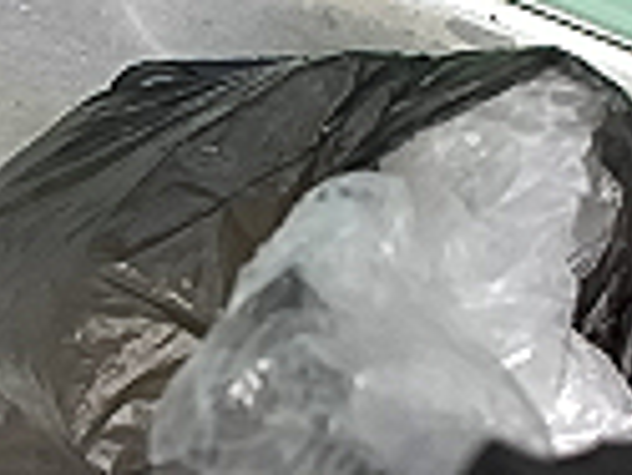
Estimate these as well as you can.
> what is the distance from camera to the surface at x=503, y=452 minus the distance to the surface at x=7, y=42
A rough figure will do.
-630 millimeters.
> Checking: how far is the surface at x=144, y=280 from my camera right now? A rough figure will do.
135 millimeters.
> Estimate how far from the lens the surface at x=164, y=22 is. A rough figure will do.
757 millimeters.
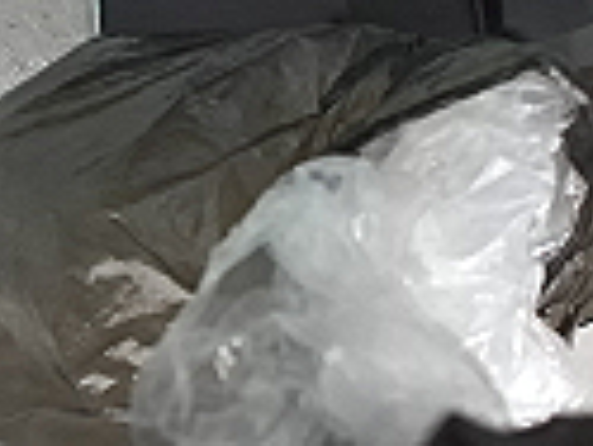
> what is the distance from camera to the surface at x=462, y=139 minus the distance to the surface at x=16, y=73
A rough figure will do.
-380 millimeters.
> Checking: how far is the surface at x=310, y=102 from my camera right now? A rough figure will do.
135 millimeters.
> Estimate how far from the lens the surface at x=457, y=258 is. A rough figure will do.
131 millimeters.
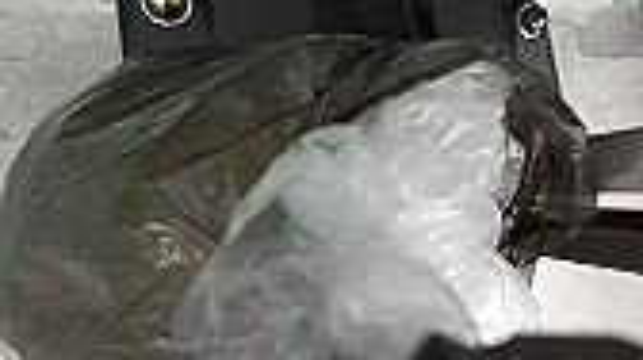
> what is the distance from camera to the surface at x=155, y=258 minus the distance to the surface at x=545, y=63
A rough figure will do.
-452 millimeters.
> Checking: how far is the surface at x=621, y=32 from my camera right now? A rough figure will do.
1010 millimeters.
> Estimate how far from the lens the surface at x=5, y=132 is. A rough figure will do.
625 millimeters.
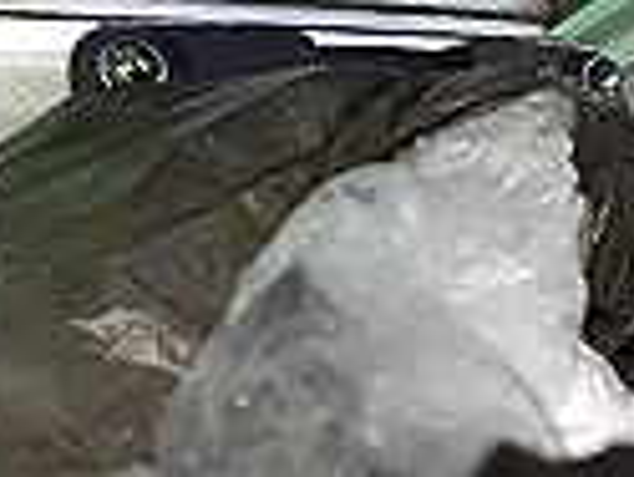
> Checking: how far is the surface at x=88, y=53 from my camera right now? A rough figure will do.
425 millimeters.
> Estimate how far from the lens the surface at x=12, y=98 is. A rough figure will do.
673 millimeters.
